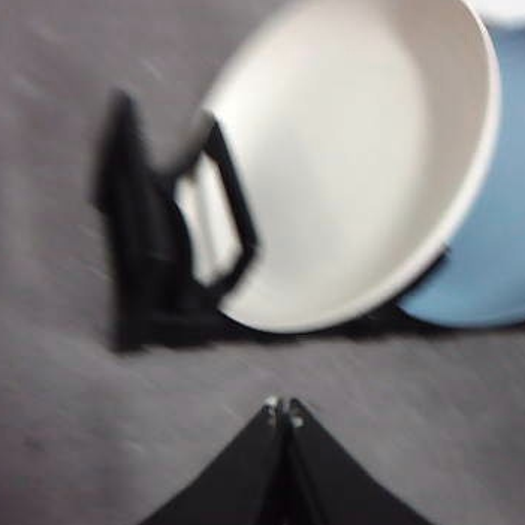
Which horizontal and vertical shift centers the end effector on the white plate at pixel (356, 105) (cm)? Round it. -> right by 4, then up by 3
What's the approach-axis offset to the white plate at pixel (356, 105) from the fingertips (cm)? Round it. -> 28
